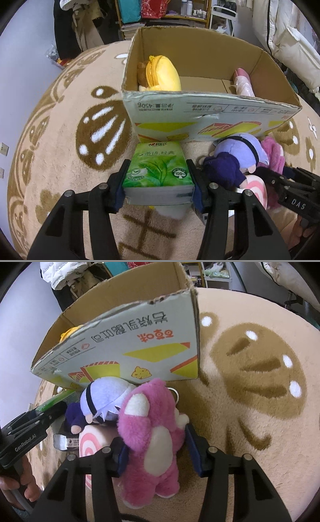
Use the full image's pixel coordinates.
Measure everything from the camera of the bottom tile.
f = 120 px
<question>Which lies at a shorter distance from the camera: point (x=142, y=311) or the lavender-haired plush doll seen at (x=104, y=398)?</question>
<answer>Point (x=142, y=311).</answer>
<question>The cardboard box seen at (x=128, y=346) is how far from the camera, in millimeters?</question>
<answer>89 millimeters.</answer>
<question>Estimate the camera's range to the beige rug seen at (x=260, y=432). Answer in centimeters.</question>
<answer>9.8 centimeters.</answer>
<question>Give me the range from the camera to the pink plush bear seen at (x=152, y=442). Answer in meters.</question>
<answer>0.083 meters.</answer>
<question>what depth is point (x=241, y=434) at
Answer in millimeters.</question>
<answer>106 millimeters.</answer>
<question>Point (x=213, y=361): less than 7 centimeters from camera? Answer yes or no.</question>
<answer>No.</answer>
